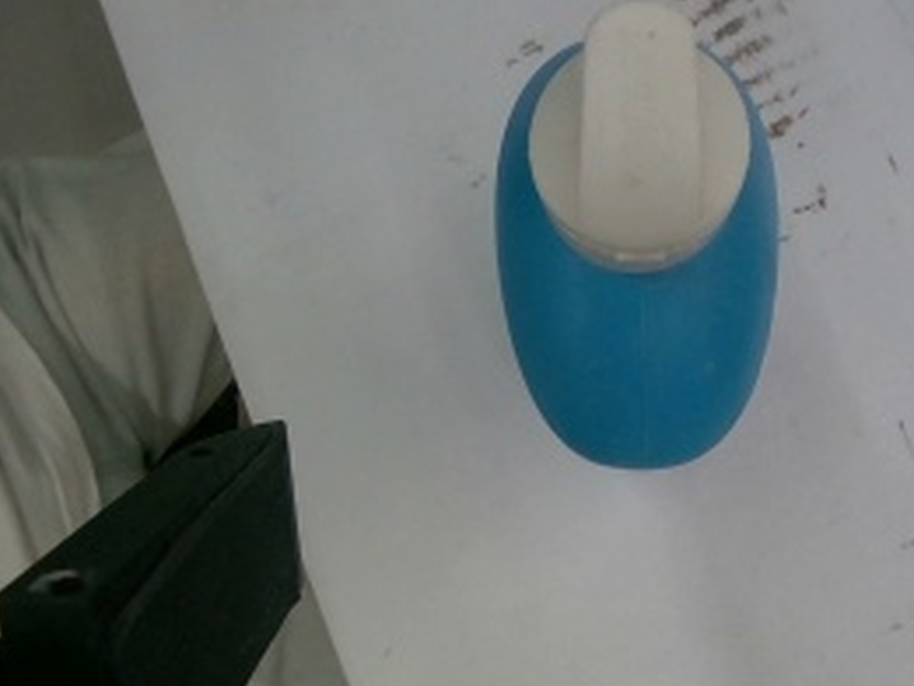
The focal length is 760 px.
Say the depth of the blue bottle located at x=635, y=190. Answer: about 4.3 inches
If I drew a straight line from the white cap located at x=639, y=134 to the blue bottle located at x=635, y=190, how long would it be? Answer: about 0.3 inches
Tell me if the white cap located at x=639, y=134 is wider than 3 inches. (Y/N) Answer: N
